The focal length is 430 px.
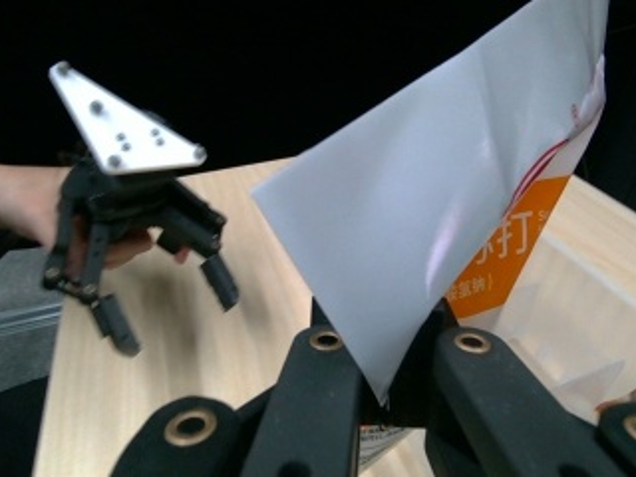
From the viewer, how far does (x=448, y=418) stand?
71 millimetres

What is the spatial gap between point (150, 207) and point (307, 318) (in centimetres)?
15.3

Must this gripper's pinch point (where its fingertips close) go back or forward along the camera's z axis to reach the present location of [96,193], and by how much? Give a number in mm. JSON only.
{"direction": "forward", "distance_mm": 156}

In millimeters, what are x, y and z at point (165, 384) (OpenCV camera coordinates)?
(-111, 108, 319)

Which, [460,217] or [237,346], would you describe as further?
[237,346]

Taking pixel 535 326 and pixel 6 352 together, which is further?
pixel 6 352

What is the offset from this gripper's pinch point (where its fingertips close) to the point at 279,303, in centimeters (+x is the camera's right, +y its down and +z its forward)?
(-4.6, 4.8, 26.9)

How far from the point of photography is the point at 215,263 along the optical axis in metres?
0.313

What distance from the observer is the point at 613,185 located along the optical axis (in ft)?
4.193

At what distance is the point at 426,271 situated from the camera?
7.6cm

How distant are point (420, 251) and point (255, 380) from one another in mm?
274

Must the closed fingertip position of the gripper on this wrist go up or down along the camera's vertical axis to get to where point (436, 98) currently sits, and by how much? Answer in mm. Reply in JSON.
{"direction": "up", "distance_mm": 33}

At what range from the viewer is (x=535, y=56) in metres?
0.085

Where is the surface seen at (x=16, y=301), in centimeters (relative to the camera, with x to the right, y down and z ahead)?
(-88.2, 18.4, 128.1)

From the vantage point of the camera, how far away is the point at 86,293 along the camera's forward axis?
0.263 metres

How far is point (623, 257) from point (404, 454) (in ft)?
1.016

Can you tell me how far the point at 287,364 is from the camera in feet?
0.228

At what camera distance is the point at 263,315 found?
37.0cm

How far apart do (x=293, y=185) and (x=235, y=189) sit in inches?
18.91

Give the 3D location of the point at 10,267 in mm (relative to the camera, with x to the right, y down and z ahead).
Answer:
(-976, 92, 1392)

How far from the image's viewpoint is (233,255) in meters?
0.432

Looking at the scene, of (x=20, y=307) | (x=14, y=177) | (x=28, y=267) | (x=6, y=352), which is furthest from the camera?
(x=28, y=267)

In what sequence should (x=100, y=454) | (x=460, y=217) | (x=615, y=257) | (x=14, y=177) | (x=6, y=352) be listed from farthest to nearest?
1. (x=6, y=352)
2. (x=615, y=257)
3. (x=14, y=177)
4. (x=100, y=454)
5. (x=460, y=217)

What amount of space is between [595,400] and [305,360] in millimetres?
281

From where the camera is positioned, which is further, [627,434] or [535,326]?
[535,326]

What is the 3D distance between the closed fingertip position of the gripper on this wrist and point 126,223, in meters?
0.226
